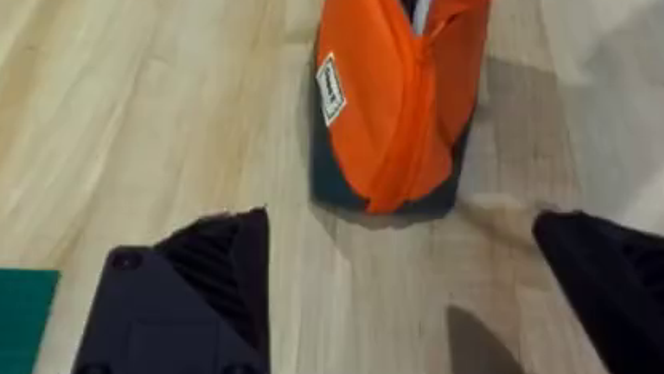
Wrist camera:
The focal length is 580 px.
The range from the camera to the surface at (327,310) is 29.1 cm.
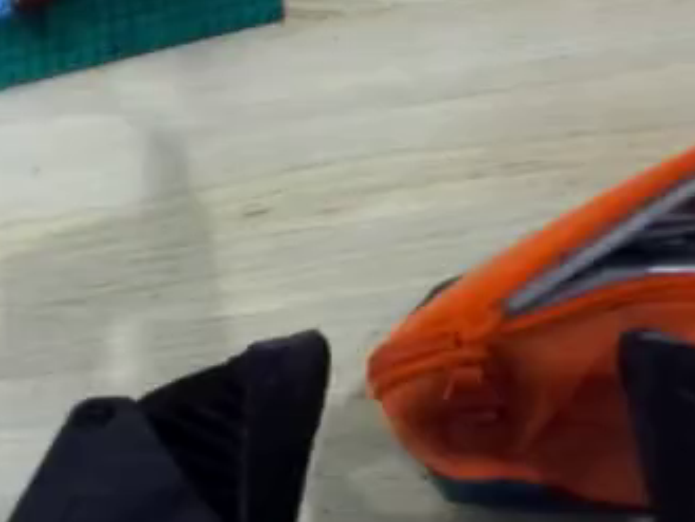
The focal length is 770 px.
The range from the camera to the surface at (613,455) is 20.7 cm.
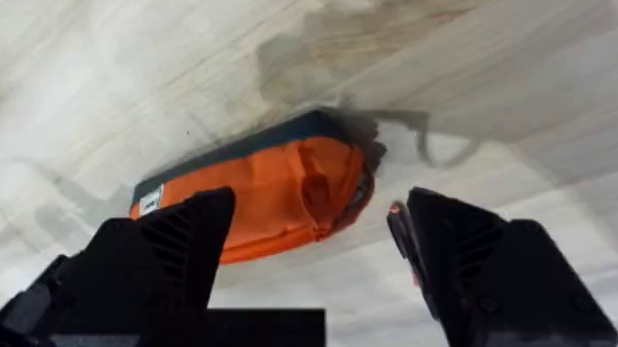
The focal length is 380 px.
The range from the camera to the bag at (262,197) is 24.0 cm.
